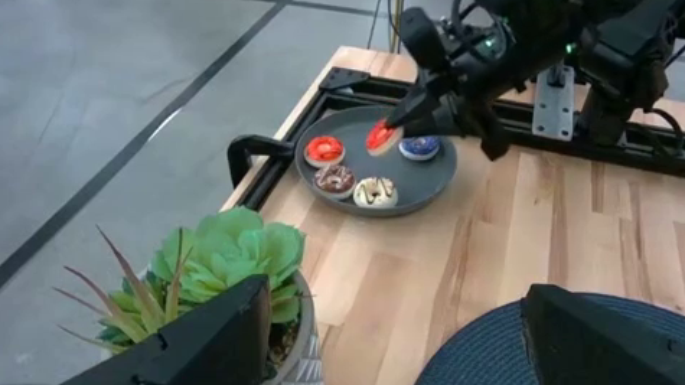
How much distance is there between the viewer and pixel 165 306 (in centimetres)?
26.7

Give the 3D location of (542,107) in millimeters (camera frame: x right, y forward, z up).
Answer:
(274, 633, 116)

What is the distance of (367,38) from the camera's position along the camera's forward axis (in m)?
2.724

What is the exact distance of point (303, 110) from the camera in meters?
0.656

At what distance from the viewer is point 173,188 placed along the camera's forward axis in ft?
6.088

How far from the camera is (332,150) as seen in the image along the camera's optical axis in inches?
22.85

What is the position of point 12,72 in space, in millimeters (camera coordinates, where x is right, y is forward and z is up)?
(-1720, 2505, 622)

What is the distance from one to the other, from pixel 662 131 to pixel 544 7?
330 mm

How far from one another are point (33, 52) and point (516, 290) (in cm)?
301.8

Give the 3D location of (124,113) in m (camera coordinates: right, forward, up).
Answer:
(-1.019, 2.235, 0.370)

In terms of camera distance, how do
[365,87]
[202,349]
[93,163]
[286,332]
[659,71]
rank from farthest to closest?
[93,163]
[365,87]
[659,71]
[286,332]
[202,349]

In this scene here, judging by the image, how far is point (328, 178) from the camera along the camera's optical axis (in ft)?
1.786

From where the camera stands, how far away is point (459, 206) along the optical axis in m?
0.531

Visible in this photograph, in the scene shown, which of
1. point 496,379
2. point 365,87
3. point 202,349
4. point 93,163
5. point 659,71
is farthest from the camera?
point 93,163

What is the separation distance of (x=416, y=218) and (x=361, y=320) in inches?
5.66

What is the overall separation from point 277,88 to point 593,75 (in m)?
1.970

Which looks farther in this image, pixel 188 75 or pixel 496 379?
pixel 188 75

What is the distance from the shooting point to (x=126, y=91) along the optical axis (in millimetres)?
2368

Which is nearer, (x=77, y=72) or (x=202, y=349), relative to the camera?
(x=202, y=349)

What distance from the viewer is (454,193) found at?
21.53 inches

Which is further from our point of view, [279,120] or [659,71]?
[279,120]

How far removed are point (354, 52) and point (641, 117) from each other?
0.440 meters

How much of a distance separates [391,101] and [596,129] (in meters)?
0.269
